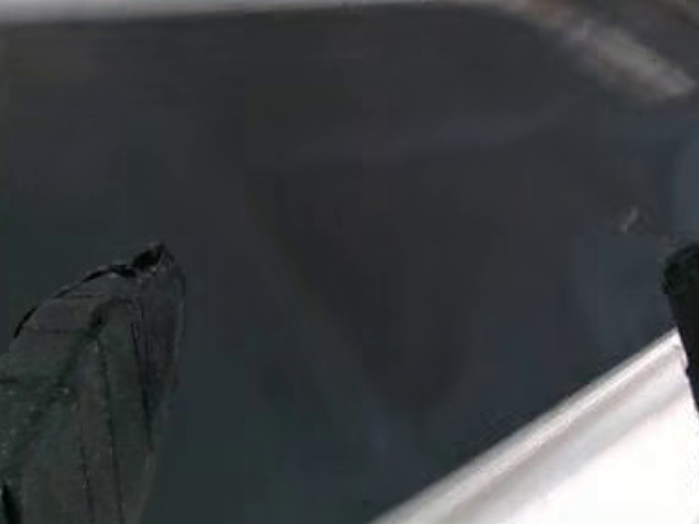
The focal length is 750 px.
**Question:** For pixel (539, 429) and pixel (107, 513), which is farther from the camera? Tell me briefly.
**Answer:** Pixel (539, 429), by depth.

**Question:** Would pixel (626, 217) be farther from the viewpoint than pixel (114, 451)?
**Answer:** yes

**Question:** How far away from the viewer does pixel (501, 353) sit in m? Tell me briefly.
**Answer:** About 0.274m from the camera.

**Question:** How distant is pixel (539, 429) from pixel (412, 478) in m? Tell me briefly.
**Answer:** Somewhere around 0.048m.

